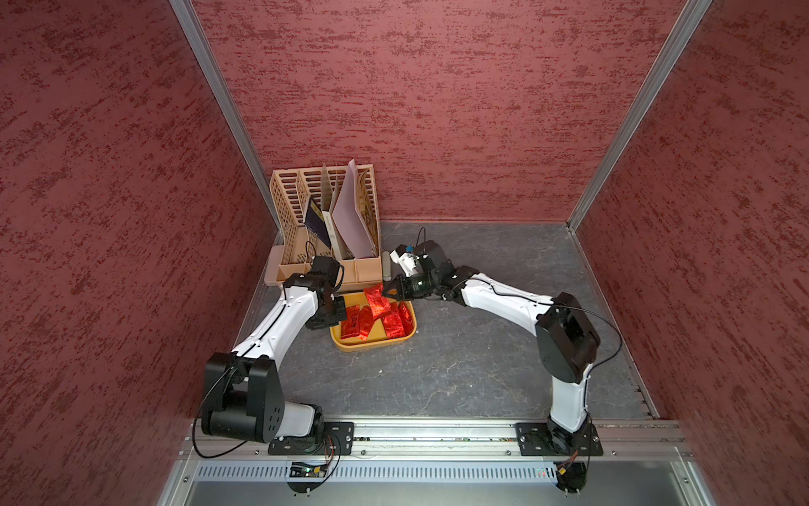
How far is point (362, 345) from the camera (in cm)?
82.8
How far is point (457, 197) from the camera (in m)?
1.180
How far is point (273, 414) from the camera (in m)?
0.445
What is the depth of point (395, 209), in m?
1.227
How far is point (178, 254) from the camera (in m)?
0.728
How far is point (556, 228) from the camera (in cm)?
122.4
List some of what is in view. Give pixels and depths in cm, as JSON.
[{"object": "beige thin book", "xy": [336, 250], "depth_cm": 95.4}, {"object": "brown cardboard sheet", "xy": [325, 178], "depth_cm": 101.9}, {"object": "dark blue booklet", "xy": [314, 216], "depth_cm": 97.3}]
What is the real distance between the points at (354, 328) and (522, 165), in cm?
78.2
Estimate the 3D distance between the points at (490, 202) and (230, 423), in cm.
105.0
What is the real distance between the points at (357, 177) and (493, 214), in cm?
58.7
